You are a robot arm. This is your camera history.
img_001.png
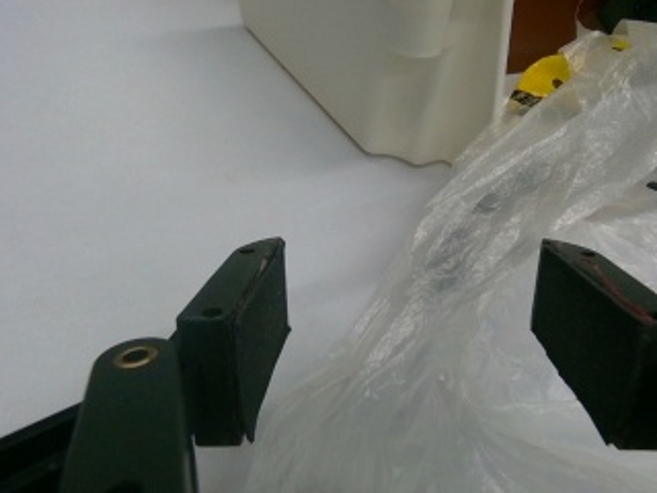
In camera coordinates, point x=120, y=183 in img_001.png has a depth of 16.9 cm.
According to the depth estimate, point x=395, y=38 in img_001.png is 13.9 cm from the camera.
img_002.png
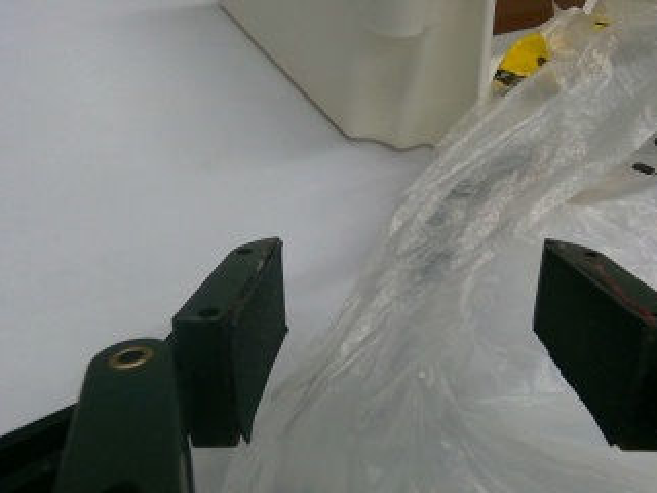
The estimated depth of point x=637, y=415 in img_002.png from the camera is 6.6 cm.
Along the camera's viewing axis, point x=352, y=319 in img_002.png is 13.0 cm out.
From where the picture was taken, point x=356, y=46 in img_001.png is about 16.4 cm away.
